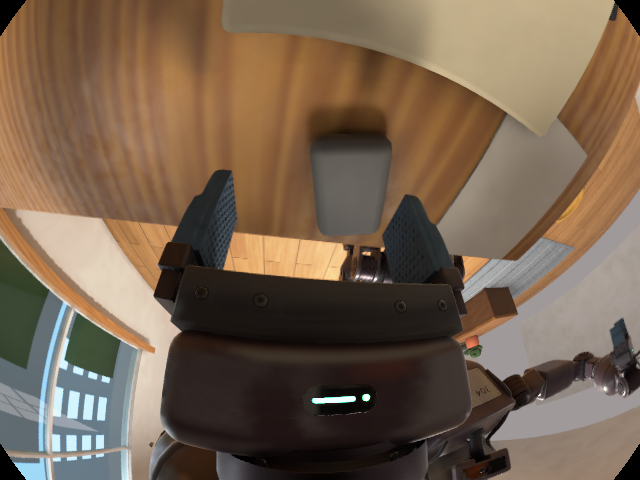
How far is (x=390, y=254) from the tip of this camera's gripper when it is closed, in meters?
0.05

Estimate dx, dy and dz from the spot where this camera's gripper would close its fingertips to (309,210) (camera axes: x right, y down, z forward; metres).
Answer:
(-0.008, -0.008, 0.084)

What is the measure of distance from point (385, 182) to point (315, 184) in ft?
0.18

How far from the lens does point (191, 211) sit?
85mm

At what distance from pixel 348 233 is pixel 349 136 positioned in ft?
0.30

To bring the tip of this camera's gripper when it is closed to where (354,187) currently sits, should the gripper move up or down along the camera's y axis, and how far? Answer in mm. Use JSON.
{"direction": "up", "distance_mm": 20}

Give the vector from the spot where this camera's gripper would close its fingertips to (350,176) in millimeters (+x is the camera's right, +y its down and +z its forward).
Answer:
(24, -26, 29)

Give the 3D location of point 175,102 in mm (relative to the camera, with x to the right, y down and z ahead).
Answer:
(-106, -101, 123)

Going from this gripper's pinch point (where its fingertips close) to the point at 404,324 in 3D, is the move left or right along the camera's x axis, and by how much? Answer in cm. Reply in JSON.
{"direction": "right", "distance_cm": 2.8}

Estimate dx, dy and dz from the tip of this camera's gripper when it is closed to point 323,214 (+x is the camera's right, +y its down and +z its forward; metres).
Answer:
(0.005, -0.002, 0.060)

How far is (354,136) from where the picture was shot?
14.4 centimetres

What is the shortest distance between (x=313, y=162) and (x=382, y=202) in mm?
67

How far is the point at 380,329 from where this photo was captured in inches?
2.44

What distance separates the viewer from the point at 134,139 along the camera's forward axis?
13.8 cm

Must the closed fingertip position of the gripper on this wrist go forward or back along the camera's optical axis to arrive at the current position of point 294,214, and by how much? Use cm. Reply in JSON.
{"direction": "forward", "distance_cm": 8.8}

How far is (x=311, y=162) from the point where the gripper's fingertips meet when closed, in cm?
4.7

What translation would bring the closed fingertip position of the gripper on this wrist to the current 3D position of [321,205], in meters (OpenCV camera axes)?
(0.003, -0.008, 0.053)

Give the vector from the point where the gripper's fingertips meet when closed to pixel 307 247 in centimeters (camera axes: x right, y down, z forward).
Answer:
(-8.2, 7.0, 139.6)

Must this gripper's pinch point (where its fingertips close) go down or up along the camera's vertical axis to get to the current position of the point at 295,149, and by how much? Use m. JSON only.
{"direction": "up", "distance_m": 0.049}

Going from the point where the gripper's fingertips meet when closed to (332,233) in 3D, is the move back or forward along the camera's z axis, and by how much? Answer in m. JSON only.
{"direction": "forward", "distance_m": 0.077}
